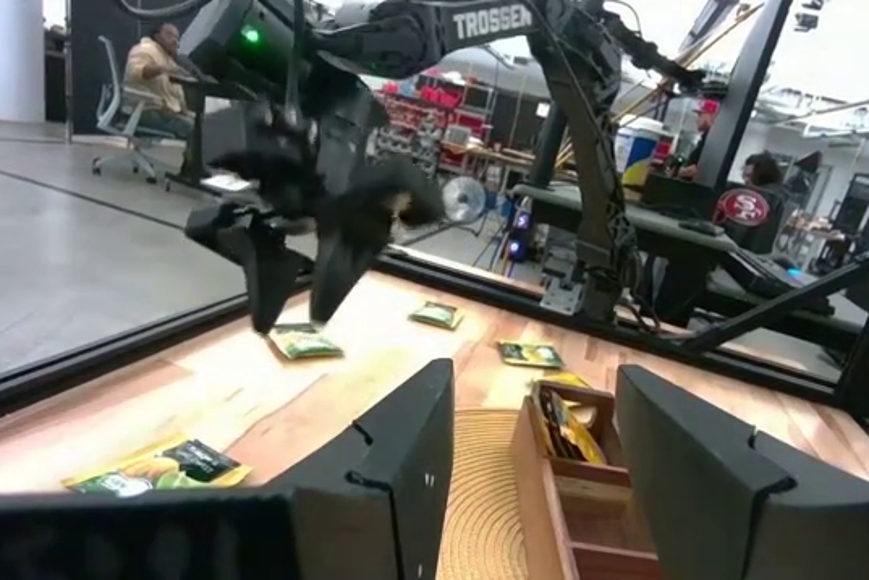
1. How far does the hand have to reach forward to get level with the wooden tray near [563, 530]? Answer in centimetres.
13.2 centimetres.
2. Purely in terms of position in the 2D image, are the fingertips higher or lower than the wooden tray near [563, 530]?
Higher.
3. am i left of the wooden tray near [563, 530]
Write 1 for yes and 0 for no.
1
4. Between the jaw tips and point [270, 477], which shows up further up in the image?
The jaw tips.
